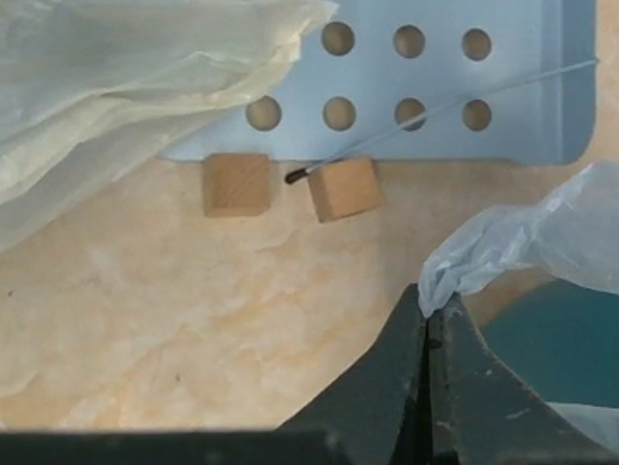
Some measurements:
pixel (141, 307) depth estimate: 40.7 cm
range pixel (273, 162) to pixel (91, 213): 10.0 cm
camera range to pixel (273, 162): 43.3 cm
